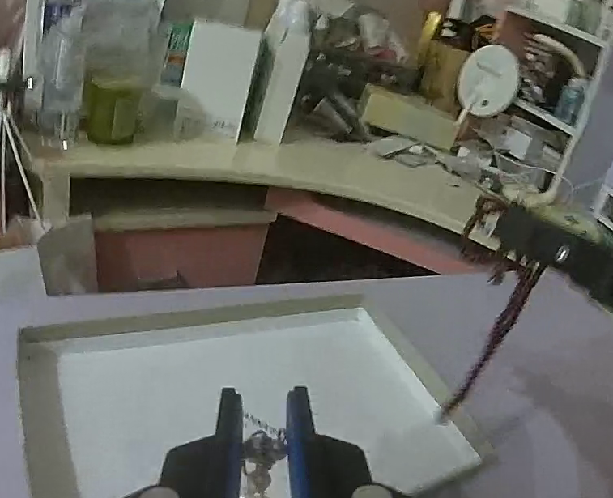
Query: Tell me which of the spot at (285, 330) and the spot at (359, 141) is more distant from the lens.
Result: spot at (359, 141)
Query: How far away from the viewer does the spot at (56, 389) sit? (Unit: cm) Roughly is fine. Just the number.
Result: 30
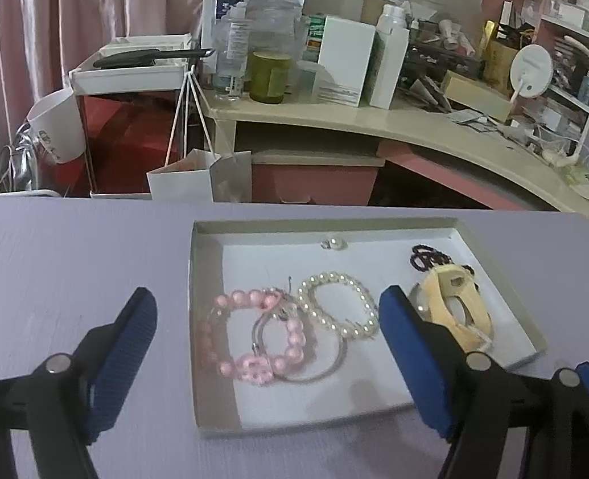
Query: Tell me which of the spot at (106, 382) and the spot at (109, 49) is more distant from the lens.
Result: spot at (109, 49)
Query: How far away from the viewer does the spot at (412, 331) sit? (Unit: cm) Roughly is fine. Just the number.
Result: 10
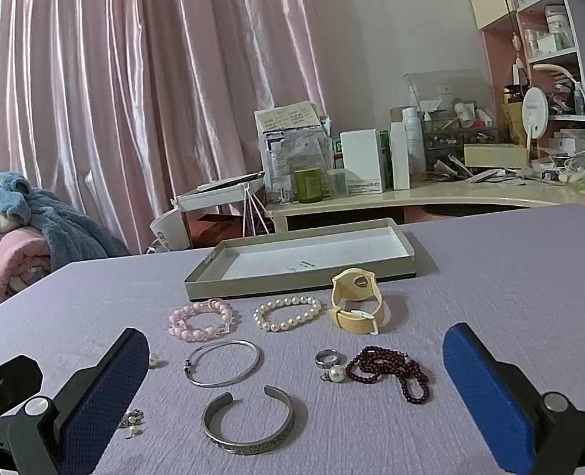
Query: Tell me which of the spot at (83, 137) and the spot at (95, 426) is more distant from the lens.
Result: spot at (83, 137)
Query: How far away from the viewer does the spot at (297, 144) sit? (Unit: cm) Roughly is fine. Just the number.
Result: 103
